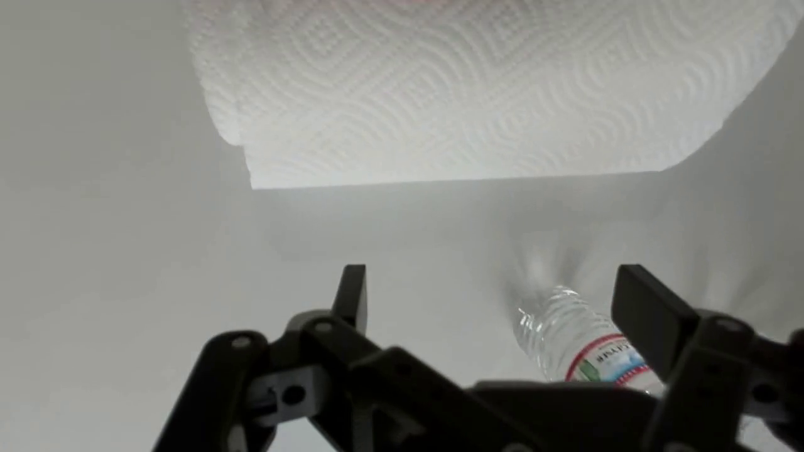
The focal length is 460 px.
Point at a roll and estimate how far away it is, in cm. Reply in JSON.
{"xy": [465, 94], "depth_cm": 23.9}
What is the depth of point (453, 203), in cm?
35.7
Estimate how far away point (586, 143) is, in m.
0.275
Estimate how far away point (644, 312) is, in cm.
13.9
